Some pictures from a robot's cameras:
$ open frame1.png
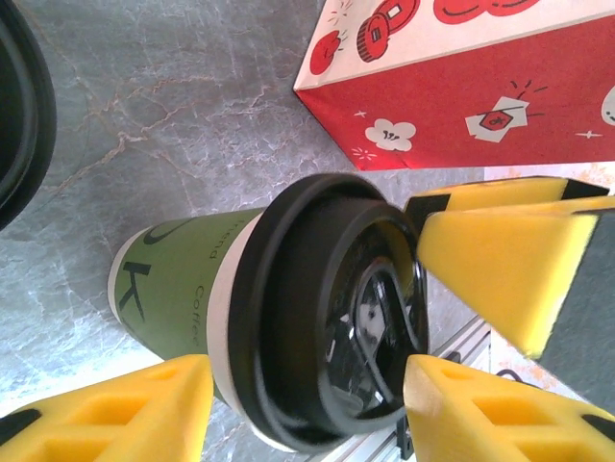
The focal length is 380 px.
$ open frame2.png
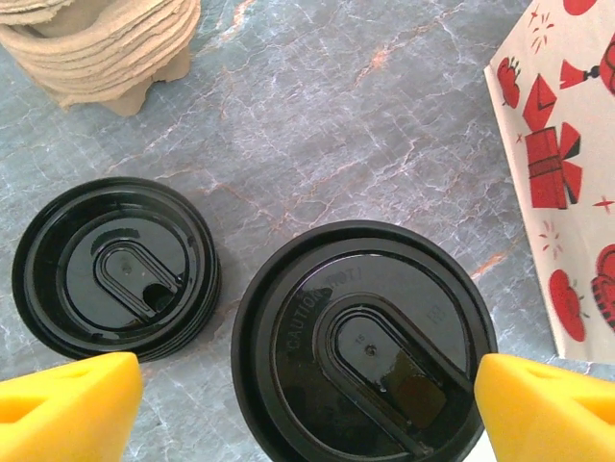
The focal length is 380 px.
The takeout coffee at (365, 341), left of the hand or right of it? right
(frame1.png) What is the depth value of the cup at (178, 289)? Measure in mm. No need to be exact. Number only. 124
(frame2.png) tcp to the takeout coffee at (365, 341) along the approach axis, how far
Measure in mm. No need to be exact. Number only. 21
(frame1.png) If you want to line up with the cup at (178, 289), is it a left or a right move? left
